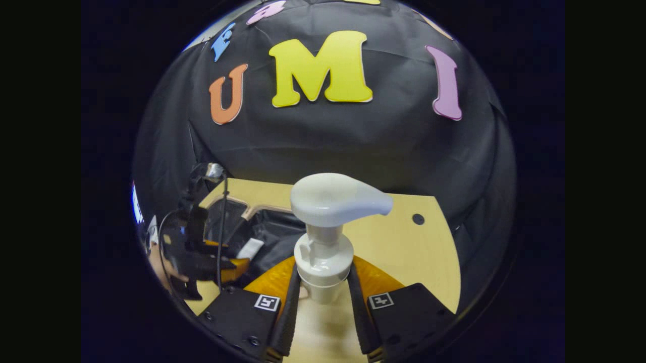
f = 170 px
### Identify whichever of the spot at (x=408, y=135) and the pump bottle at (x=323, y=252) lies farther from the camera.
the spot at (x=408, y=135)

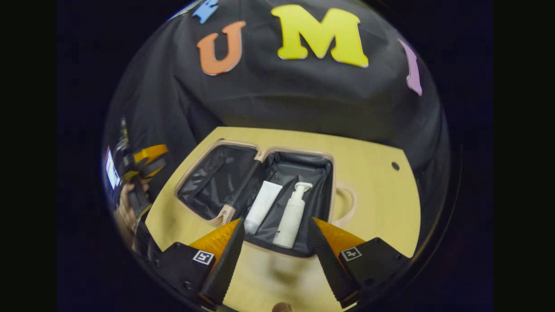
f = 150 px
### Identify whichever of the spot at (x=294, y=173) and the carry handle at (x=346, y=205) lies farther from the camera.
the spot at (x=294, y=173)

